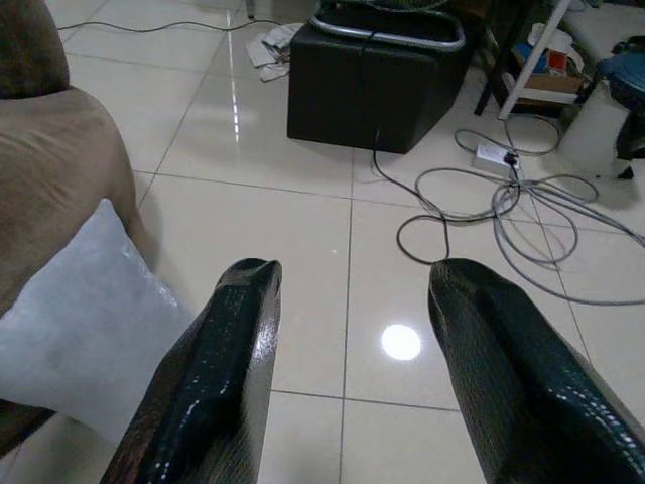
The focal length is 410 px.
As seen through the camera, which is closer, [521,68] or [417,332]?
[417,332]

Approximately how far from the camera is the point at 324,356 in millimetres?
850

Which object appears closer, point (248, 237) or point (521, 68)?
point (248, 237)

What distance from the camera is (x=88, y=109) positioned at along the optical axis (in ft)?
2.36

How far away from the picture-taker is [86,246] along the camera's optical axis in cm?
53.0

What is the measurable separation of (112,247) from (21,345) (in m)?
0.15

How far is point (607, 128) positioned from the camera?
113.5 cm

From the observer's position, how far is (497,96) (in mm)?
1439

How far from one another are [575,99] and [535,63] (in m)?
0.20

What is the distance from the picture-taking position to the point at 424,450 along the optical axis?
0.76 m

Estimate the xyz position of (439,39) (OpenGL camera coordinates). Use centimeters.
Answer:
(28.9, 48.9, -100.8)

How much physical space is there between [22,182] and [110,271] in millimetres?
188

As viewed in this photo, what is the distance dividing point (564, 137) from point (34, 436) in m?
1.52

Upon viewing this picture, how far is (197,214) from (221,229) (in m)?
0.08

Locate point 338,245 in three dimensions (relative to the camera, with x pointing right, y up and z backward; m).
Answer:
(0.039, -0.016, -1.013)

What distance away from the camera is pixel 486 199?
3.792 feet

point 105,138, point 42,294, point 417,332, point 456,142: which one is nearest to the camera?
point 42,294

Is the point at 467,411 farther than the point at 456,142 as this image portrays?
No

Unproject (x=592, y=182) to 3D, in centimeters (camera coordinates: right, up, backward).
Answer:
(81.3, 17.2, -123.8)

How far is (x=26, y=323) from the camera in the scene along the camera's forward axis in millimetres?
459

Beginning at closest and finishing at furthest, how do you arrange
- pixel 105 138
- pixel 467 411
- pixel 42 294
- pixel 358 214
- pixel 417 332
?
pixel 467 411 → pixel 42 294 → pixel 105 138 → pixel 417 332 → pixel 358 214

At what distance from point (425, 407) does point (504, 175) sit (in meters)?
0.74

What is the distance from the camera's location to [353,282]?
3.134ft
